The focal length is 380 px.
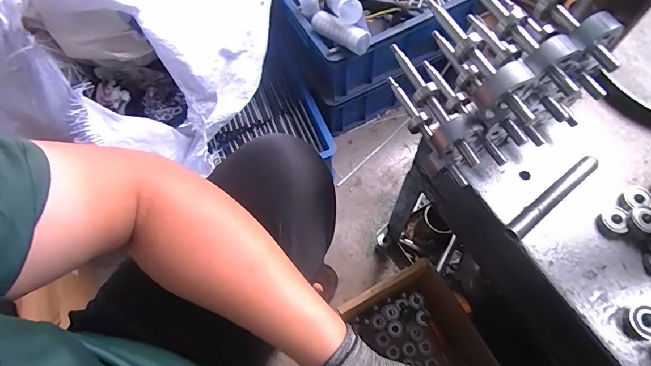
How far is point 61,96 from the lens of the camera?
60.8 cm

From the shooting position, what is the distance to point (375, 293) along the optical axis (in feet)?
2.111

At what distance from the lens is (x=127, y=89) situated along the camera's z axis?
673mm

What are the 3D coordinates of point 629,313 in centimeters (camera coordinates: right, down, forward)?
(30.8, 13.3, 37.8)

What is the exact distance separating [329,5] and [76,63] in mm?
479

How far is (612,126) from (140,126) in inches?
27.15

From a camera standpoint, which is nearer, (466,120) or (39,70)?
(466,120)

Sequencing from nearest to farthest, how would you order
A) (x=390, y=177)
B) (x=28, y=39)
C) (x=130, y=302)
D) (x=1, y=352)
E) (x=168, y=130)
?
(x=1, y=352), (x=130, y=302), (x=28, y=39), (x=168, y=130), (x=390, y=177)

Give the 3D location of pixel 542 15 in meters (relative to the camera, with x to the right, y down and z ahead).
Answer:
(0.226, -0.175, 0.394)

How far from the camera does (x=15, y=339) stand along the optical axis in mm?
210

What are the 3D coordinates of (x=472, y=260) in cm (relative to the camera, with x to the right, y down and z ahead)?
(30.6, 16.2, 78.6)

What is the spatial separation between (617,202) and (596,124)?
0.100m

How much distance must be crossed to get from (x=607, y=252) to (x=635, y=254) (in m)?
0.029

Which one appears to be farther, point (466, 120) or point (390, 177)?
point (390, 177)

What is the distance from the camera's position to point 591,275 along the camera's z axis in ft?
1.315

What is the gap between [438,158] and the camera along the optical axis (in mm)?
406

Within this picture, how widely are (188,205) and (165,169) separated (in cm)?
4.3

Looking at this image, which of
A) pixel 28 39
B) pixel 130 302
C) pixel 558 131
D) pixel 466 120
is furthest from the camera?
pixel 28 39

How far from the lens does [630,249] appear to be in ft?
1.341

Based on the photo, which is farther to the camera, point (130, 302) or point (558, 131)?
point (558, 131)

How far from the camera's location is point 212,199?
1.165ft

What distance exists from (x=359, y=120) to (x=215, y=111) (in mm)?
444

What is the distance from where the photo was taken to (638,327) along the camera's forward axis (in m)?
0.368
